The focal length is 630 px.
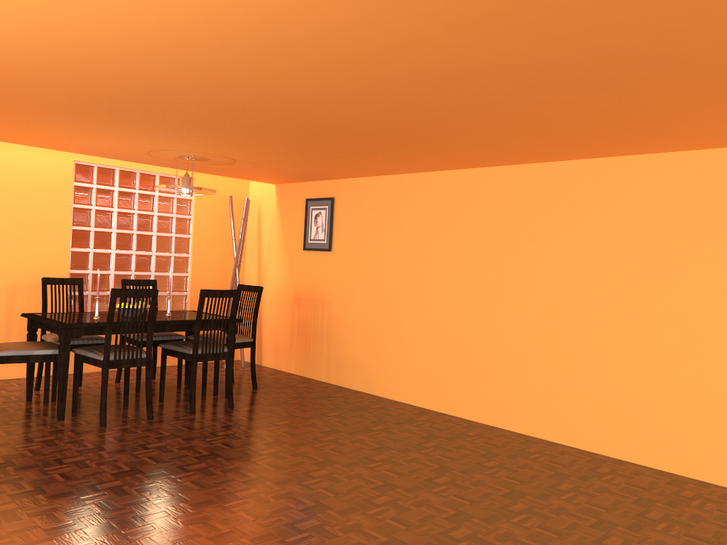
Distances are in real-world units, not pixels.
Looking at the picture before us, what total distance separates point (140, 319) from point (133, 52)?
6.49 ft

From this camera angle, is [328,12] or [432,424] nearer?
[328,12]

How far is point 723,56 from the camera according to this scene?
6.28 feet

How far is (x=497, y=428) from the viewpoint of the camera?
13.4 feet

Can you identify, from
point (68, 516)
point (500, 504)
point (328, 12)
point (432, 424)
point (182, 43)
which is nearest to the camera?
point (328, 12)

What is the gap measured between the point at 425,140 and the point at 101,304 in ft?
10.7

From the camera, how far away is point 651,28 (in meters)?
1.73

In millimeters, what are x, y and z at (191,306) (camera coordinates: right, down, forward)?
(-1592, 318, 5821)

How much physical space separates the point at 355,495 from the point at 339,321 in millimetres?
2517

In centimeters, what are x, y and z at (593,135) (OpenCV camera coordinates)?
(113, -67, 310)

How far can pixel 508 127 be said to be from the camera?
9.91ft

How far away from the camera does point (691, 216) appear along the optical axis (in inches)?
131

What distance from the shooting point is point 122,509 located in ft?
8.16

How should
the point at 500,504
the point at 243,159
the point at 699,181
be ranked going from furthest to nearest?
the point at 243,159 > the point at 699,181 > the point at 500,504

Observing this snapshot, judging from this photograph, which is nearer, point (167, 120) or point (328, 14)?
point (328, 14)

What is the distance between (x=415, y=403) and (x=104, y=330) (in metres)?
2.19

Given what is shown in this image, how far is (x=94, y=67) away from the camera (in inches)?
94.6

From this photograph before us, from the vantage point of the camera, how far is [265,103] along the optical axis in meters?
2.81

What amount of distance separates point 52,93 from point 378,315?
281cm

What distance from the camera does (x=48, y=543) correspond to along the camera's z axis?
7.13 ft

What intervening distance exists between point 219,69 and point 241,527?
1722 millimetres

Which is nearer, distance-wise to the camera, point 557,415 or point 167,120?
point 167,120

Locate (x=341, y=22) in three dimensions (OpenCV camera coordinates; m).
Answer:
(-0.06, -0.72, 1.81)
